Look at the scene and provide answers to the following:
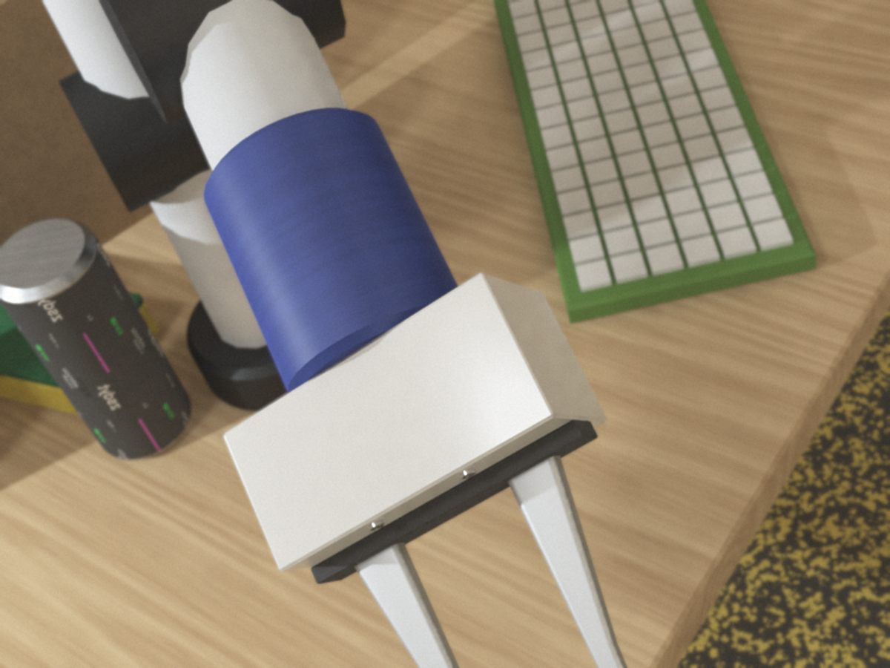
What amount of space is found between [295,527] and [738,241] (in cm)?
35.7

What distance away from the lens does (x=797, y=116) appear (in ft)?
2.446

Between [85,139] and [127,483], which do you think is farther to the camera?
[85,139]

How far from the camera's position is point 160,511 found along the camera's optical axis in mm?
656

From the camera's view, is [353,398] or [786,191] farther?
[786,191]

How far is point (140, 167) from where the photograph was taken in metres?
0.556

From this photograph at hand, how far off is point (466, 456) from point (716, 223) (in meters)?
0.352

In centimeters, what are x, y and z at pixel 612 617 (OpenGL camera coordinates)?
(7.4, -12.4, -56.5)

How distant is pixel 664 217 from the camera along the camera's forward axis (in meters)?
0.694

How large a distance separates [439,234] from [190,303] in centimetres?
15.0

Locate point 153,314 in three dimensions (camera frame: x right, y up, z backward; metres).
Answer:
(-0.170, 0.011, -0.752)

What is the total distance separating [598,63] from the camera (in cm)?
78.8

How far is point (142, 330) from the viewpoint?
25.16 inches

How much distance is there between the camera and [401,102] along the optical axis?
2.727 ft

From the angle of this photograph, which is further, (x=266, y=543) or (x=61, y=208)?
(x=61, y=208)

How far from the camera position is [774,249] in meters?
0.665

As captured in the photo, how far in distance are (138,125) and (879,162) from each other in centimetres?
40.2
